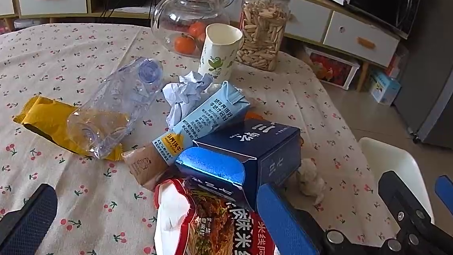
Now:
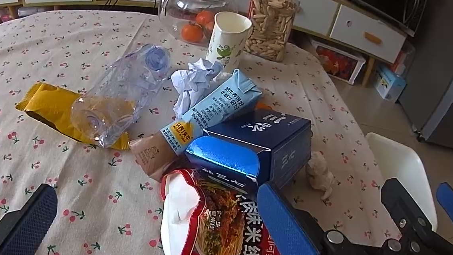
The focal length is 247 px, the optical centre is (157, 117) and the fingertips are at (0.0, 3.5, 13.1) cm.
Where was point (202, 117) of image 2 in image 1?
[192, 128]
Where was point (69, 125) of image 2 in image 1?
[65, 137]
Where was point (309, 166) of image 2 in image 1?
[299, 173]
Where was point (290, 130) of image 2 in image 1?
[278, 139]
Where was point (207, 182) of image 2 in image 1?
[198, 191]
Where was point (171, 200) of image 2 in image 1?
[164, 209]
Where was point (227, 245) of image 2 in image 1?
[218, 250]
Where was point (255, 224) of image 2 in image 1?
[244, 230]
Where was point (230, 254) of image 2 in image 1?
out of view
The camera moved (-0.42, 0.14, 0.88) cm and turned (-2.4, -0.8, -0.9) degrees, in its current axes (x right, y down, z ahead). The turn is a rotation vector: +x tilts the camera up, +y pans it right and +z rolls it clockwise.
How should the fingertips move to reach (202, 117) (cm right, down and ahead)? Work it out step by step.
Match in image 1: (192, 128)
Lens distortion: small
Corrected for the turn = (192, 128) rotated by (2.4, 0.8, 0.9) degrees = (195, 118)
Shift in x = 195 − 202 = -7 px, too small to triangulate
Depth ≈ 19.4 cm
Right of the camera = (x − centre x) × depth ÷ focal length = (202 − 157) × 19.4 ÷ 247 = 3.5 cm
Down from the camera = (y − centre y) × depth ÷ focal length = (117 − 117) × 19.4 ÷ 247 = 0.0 cm
From the fingertips = (right, down, depth) − fingertips = (3.5, 0.0, 19.4) − (0.0, 3.5, 13.1) = (3.5, -3.5, 6.3) cm
Is that point where the fingertips would close? no
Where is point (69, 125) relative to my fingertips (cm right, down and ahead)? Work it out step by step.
Match in image 1: (65, 137)
Lens distortion: small
Corrected for the turn = (65, 137) rotated by (2.4, 0.8, 0.9) degrees = (69, 125)
Shift in x = 69 − 69 = 0 px, too small to triangulate
Depth ≈ 24.7 cm
Right of the camera ≈ -9.2 cm
Down from the camera ≈ 0.8 cm
From the fingertips = (right, down, depth) − fingertips = (-9.2, 0.8, 24.7) − (0.0, 3.5, 13.1) = (-9.2, -2.7, 11.6) cm
Is that point where the fingertips would close? no
